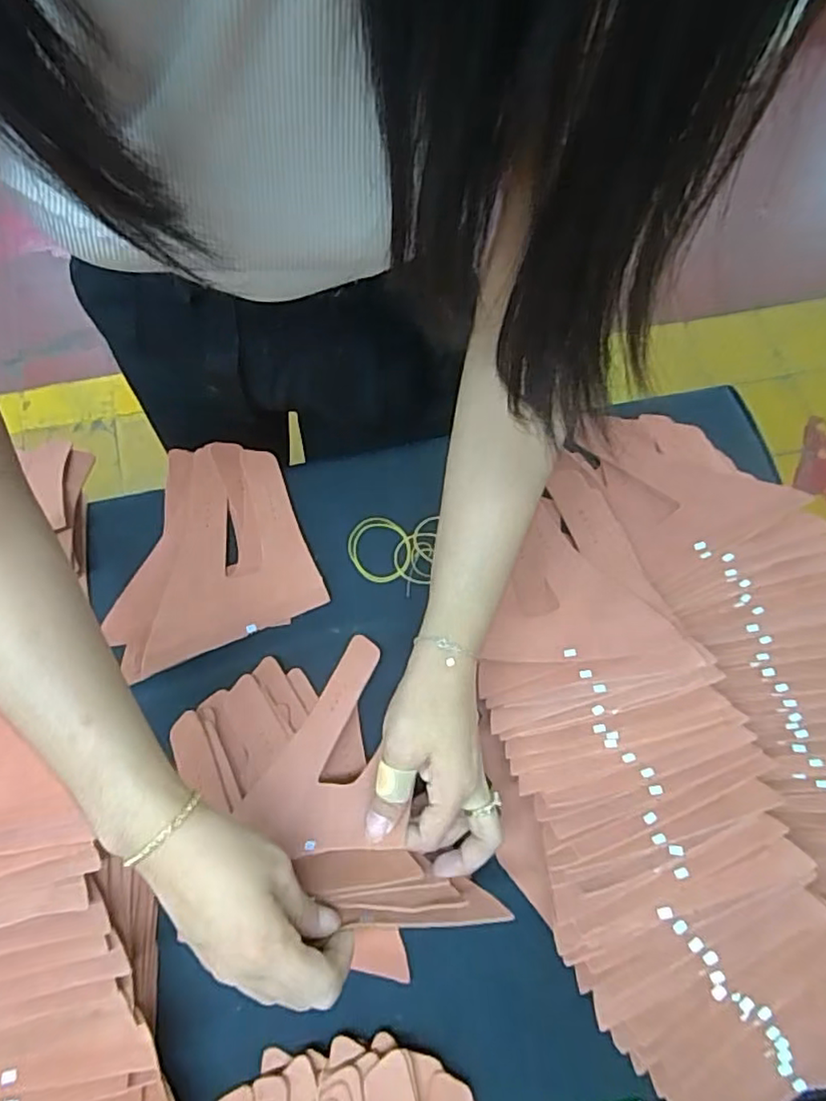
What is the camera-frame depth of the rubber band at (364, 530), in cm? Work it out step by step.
Opposite edges: (378, 516), (378, 584)
Physical span across the line of sight ≈ 5.8 cm
Span in pixels = 584 - 516 = 68 px
Focal length ≈ 620 px
Distance from the camera = focal length · physical span / span in pixels = 620 · 5.8 / 68 = 52.9 cm
